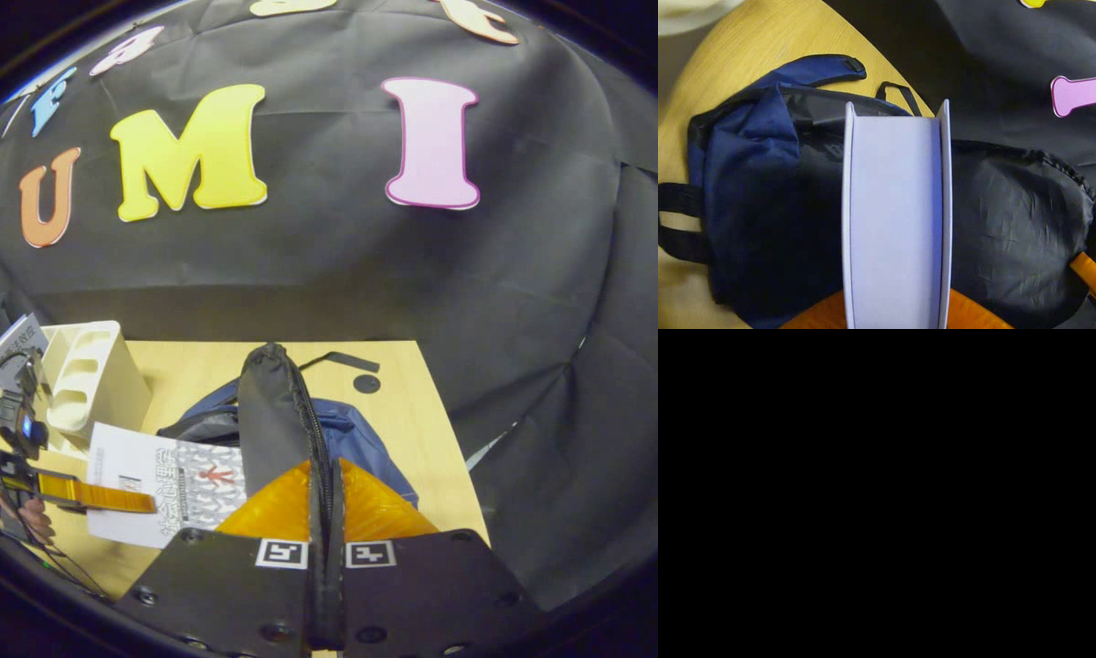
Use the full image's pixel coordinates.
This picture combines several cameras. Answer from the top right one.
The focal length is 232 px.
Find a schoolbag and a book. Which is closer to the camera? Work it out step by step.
Schoolbag: pixel (754, 192), depth ~ 15.0 cm
Book: pixel (896, 230), depth ~ 9.2 cm
Comparison: 9.2 < 15.0
Closer to the camera: book
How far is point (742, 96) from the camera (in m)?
0.14
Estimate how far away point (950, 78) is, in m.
0.46
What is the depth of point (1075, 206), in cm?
19.1
